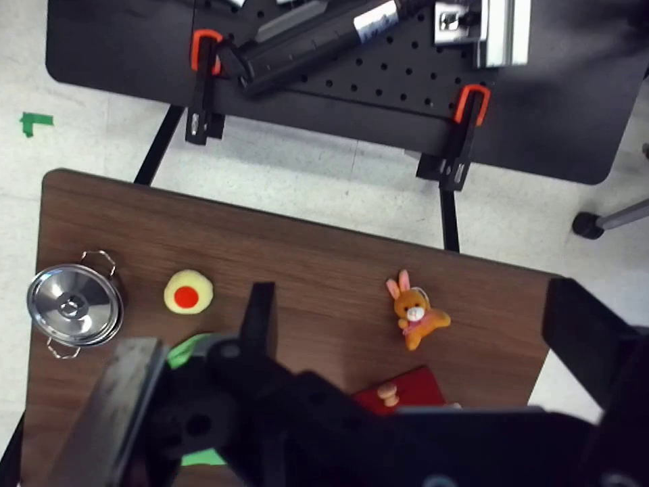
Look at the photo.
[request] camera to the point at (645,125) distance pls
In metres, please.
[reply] That's 1.199 meters.
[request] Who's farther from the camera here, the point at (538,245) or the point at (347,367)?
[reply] My answer is the point at (538,245).
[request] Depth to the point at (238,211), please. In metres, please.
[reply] Roughly 0.557 meters.
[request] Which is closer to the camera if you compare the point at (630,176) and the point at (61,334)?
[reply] Looks like the point at (61,334).
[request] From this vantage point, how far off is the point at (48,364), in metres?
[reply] Approximately 0.607 meters.
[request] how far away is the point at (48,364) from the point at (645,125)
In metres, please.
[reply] Roughly 1.338 meters.
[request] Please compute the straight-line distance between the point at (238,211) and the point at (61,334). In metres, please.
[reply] That's roughly 0.236 meters.
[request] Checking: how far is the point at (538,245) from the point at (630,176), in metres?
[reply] I'd say 0.278 meters.
